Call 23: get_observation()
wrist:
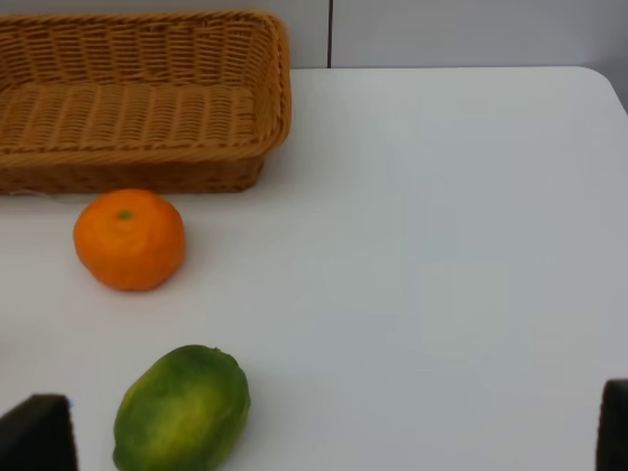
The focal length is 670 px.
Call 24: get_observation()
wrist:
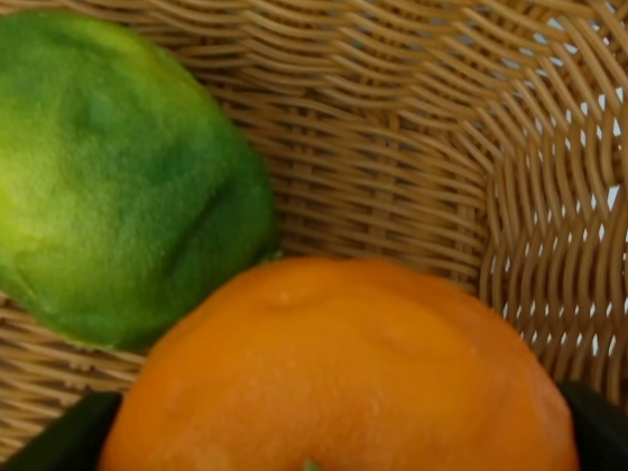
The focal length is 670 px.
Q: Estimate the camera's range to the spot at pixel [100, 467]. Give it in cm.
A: 10.7 cm
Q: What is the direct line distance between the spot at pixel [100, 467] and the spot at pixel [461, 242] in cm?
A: 13.9 cm
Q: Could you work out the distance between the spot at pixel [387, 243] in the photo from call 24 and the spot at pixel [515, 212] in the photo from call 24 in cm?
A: 4.0 cm
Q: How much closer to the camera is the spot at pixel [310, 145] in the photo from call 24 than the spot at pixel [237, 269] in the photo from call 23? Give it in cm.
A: 27.6 cm
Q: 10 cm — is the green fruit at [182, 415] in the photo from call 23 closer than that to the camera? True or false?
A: False
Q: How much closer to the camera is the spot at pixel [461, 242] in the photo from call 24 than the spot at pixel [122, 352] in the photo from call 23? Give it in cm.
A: 22.5 cm
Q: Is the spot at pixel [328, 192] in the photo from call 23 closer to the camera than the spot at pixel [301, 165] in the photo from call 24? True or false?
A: False
